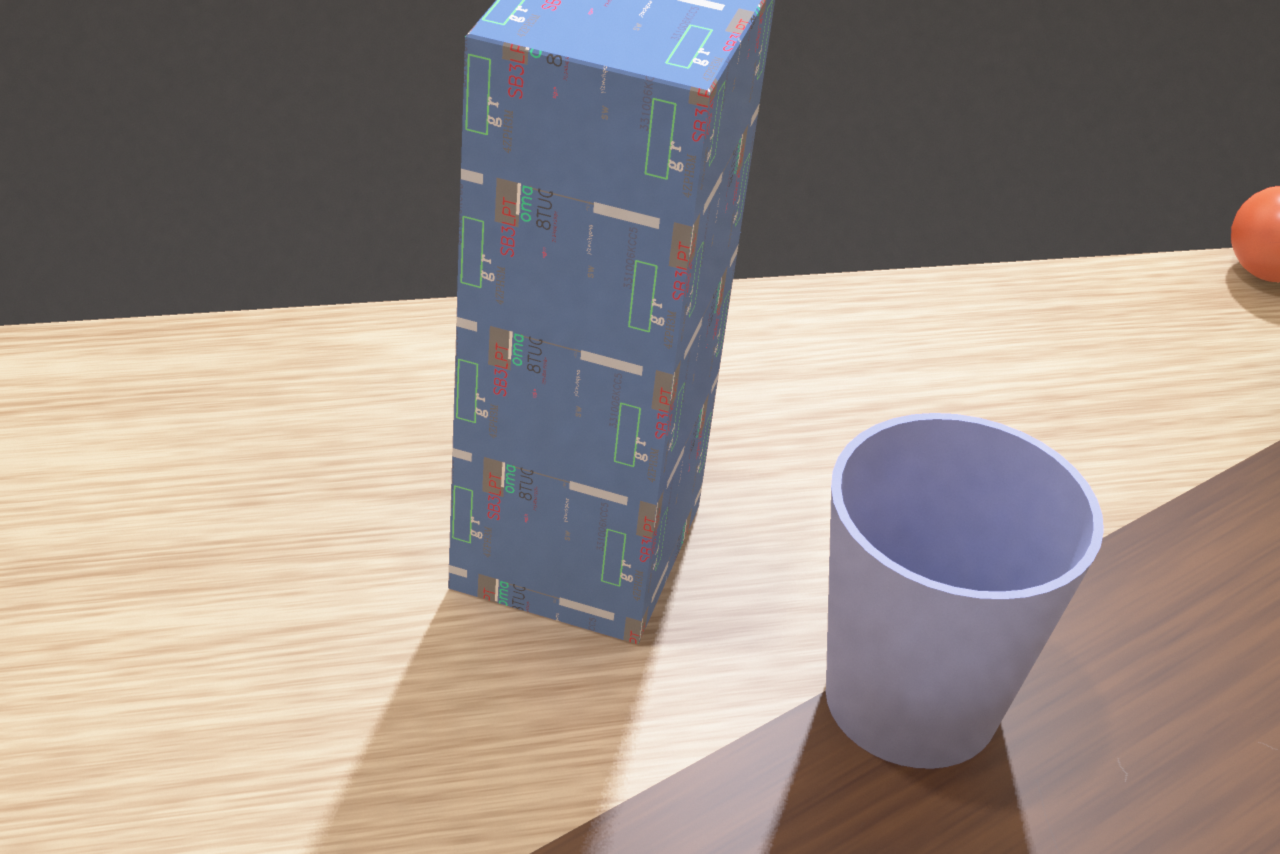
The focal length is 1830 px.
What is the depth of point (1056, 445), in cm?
72.6
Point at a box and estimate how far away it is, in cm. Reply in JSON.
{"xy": [594, 292], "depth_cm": 53.8}
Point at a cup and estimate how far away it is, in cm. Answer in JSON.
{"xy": [954, 528], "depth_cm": 60.7}
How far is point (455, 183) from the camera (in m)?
2.377
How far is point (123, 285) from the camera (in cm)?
214.9
